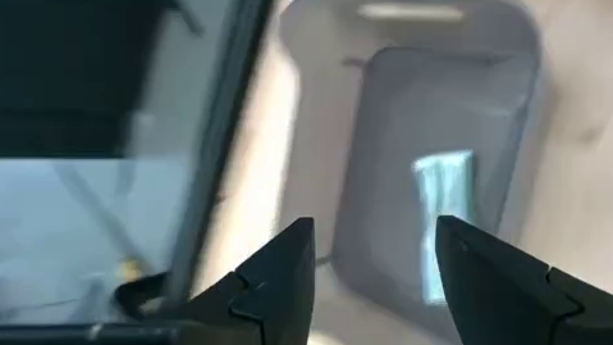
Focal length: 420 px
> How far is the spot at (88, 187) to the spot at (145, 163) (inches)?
24.4 inches
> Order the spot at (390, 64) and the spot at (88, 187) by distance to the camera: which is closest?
The spot at (390, 64)
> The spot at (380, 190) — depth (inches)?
11.0 inches
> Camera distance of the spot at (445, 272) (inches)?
3.8 inches
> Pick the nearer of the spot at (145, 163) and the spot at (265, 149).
The spot at (265, 149)
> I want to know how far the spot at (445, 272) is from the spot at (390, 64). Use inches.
7.7 inches
